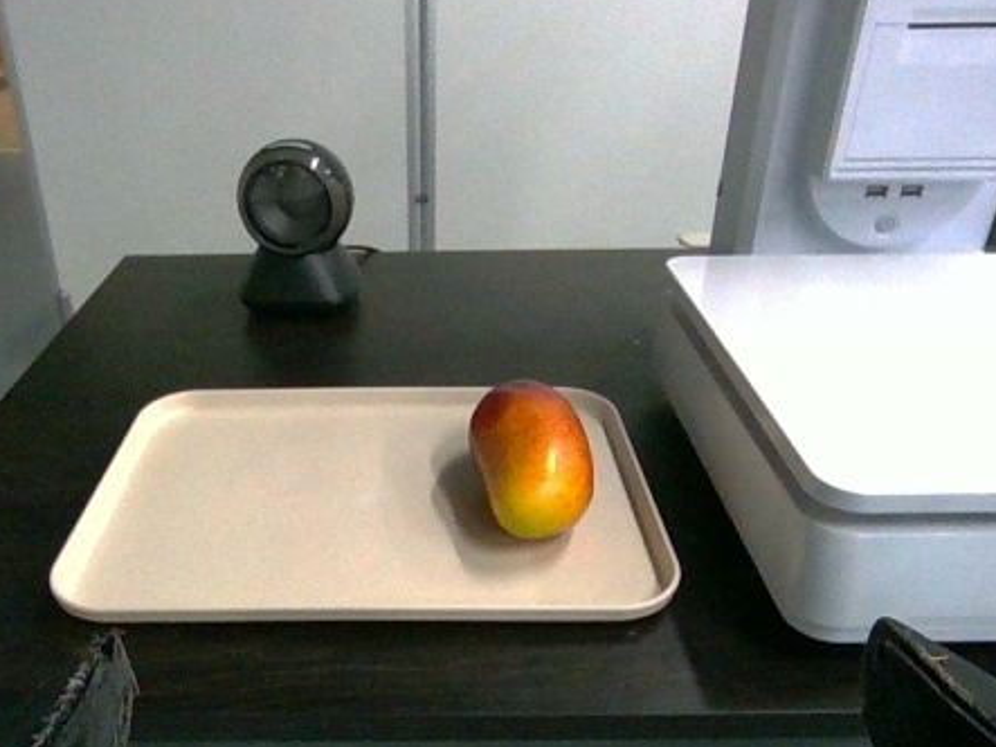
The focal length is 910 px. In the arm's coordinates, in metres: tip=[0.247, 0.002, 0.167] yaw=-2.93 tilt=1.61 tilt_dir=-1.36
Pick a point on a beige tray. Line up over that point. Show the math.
Beige tray: pixel (293, 502)
Going straight down, the gripper lands: below the picture
Offset right in the picture ≈ -0.073 m
Offset up in the picture ≈ 0.351 m
Picture right, in the arm's axes = (cos(yaw), sin(yaw)) = (cos(-2.93), sin(-2.93)) = (-0.978, -0.210)
Picture up, in the arm's axes = (-sin(yaw), cos(yaw)) = (0.210, -0.978)
Move = offset right × picture right + offset up × picture up = -0.073 × (-0.978, -0.210) + 0.351 × (0.210, -0.978) = (0.145, -0.328) m
New position = tip + move = (0.247, 0.002) + (0.145, -0.328) = (0.392, -0.326) m
Distance to move = √(0.145² + (-0.328)²) = 0.359 m
Lined up to begin with (within 0.02 m)? 0.359 ≥ 0.02, so no
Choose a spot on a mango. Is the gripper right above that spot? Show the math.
Mango: pixel (529, 435)
Going straight down, the gripper lands: below the picture
Offset right in the picture ≈ 0.052 m
Offset up in the picture ≈ 0.326 m
Picture right, in the arm's axes = (cos(yaw), sin(yaw)) = (cos(-2.93), sin(-2.93)) = (-0.978, -0.210)
Picture up, in the arm's axes = (-sin(yaw), cos(yaw)) = (0.210, -0.978)
Move = offset right × picture right + offset up × picture up = 0.052 × (-0.978, -0.210) + 0.326 × (0.210, -0.978) = (0.018, -0.330) m
New position = tip + move = (0.247, 0.002) + (0.018, -0.330) = (0.265, -0.328) m
Distance to move = √(0.018² + (-0.330)²) = 0.330 m
Lined up (within 0.02 m)? 0.330 ≥ 0.02, so no
